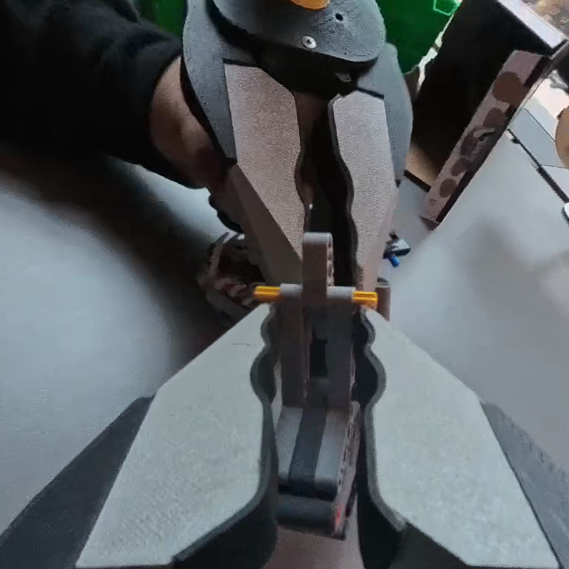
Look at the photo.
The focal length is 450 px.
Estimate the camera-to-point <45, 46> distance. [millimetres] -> about 268 mm
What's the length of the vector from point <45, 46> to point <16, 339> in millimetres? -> about 157 mm
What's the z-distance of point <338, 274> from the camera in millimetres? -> about 167 mm
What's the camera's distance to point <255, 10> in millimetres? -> about 186 mm
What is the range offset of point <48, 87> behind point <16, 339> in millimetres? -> about 60 mm
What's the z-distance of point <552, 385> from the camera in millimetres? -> about 314 mm
